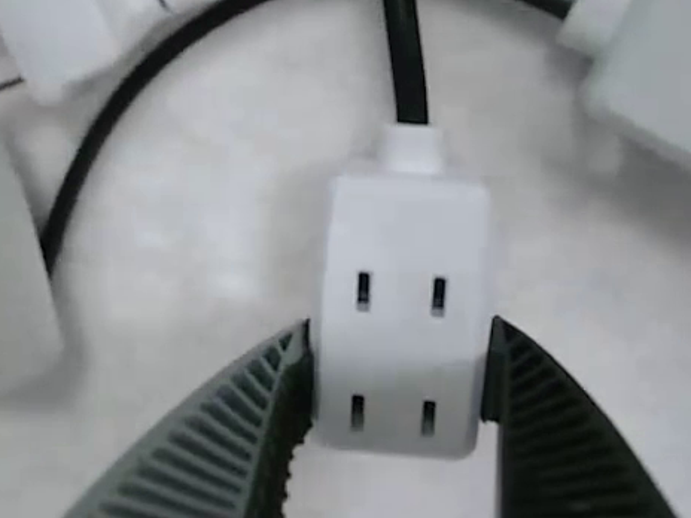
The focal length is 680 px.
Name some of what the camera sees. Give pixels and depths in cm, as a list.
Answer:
- socket (402, 298): 10.5 cm

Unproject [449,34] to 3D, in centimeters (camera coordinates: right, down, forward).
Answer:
(1.5, -3.3, 9.9)

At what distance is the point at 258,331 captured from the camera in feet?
0.41

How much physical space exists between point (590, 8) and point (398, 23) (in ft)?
0.09

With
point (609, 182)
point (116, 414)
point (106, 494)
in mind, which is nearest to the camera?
point (106, 494)

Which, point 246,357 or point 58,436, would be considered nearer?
point 246,357

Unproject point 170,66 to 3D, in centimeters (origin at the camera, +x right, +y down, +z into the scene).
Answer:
(-2.7, -2.9, 10.2)

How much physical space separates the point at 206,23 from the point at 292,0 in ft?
0.04

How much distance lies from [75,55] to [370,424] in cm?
7.4

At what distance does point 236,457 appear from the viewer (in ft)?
0.31

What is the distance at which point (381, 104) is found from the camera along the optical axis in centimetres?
10.5

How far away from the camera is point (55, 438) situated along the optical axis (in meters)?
0.14

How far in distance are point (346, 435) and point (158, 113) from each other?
0.196 feet

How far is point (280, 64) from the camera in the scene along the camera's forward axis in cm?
10.1

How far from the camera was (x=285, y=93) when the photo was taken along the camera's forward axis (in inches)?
4.05

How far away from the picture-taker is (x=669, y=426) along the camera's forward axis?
0.438 ft

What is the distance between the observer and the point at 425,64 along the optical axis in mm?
101

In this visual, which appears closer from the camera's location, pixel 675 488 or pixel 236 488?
pixel 236 488
